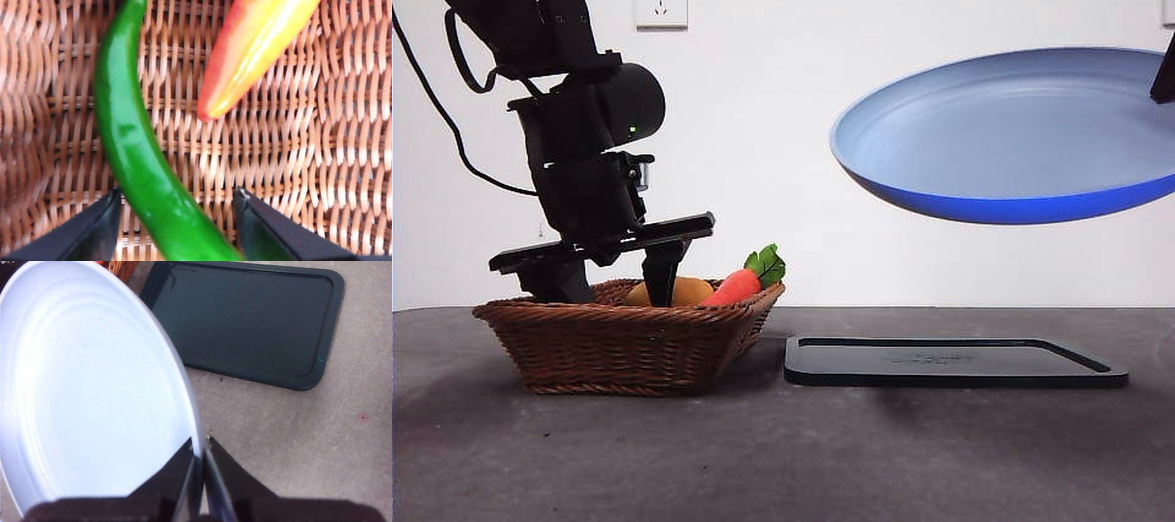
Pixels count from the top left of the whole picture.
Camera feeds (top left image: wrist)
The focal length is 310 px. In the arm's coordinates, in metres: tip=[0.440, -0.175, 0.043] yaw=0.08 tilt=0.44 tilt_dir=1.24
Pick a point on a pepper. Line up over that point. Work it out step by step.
Pepper: pixel (142, 168)
Spot straight below the gripper: (172, 192)
Offset right in the picture ≈ -0.016 m
Offset up in the picture ≈ 0.013 m
Picture right, in the arm's axes = (cos(yaw), sin(yaw)) = (cos(0.08), sin(0.08)) = (0.997, 0.080)
Picture up, in the arm's axes = (-sin(yaw), cos(yaw)) = (-0.080, 0.997)
Move = offset right · picture right + offset up · picture up = -0.016 · (0.997, 0.080) + 0.013 · (-0.080, 0.997) = (-0.017, 0.012) m
Target = tip + move = (0.440, -0.175) + (-0.017, 0.012) = (0.423, -0.163) m
Length of the move = √((-0.017)² + 0.012²) = 0.021 m
Lined up already (within 0.02 m)? 0.021 ≥ 0.02, so no
